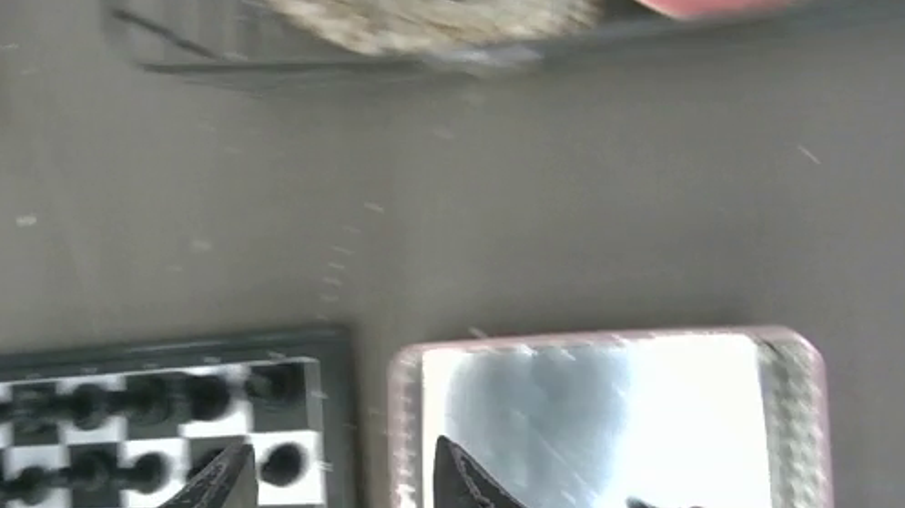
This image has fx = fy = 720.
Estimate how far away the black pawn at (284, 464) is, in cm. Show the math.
Actual size: about 2.4 cm
Edges: (266, 483), (301, 448)
Size in pixels = sqrt((301 - 266)^2 + (483 - 448)^2) = 49 px
Depth = focal length * actual size / size in pixels = 720 * 2.4 / 49 = 35.3 cm
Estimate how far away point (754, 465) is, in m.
0.326
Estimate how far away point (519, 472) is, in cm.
35.0
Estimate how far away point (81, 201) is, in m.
0.410
